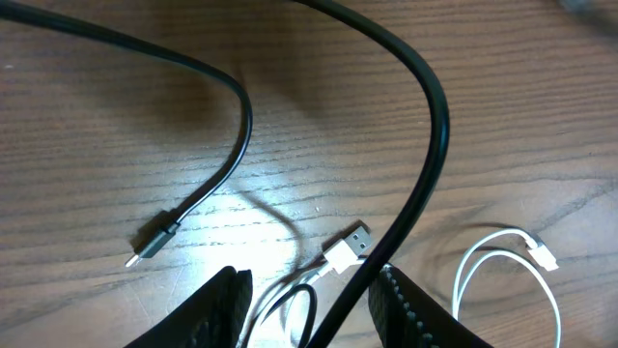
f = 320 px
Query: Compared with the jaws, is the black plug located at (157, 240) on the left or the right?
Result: left
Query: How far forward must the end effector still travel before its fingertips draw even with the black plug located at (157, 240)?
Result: 45 millimetres
